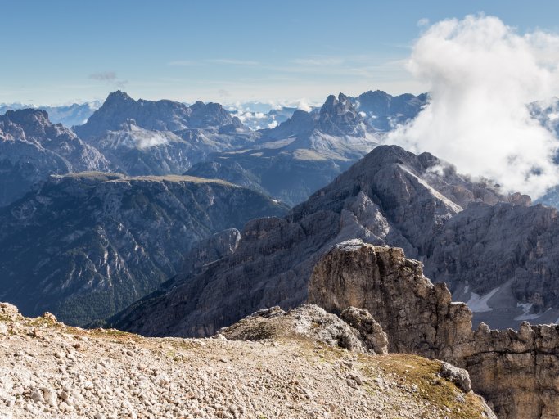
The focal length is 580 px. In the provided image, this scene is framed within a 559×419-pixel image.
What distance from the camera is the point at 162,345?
3829 centimetres

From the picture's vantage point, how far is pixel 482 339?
78.9m

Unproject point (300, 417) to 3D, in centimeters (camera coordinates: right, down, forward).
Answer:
(126, 1232, 3488)

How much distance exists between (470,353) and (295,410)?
4812cm

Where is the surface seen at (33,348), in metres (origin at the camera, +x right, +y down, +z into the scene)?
(-11.90, 6.72, 28.43)

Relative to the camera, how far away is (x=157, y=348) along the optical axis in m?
36.9

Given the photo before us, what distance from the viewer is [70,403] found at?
25139mm

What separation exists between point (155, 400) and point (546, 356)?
59966 millimetres

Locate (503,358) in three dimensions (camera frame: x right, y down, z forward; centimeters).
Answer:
(2830, 1889, 7409)

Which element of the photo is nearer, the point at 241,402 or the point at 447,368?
the point at 241,402

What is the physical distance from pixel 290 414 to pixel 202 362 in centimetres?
629

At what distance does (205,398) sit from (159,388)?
2.75 m

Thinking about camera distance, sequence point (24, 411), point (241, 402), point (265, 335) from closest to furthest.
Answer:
point (24, 411) → point (241, 402) → point (265, 335)

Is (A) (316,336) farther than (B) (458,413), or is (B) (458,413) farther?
(A) (316,336)

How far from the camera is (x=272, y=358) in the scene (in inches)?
1667

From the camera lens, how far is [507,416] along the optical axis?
7067cm

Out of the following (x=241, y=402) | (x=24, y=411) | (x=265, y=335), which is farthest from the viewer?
(x=265, y=335)

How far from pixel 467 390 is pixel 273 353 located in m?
17.9

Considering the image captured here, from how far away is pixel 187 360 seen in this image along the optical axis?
3617 cm

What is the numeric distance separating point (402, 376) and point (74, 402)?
1103 inches

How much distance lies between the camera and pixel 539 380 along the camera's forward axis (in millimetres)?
71854

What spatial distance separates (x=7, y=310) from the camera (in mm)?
33953
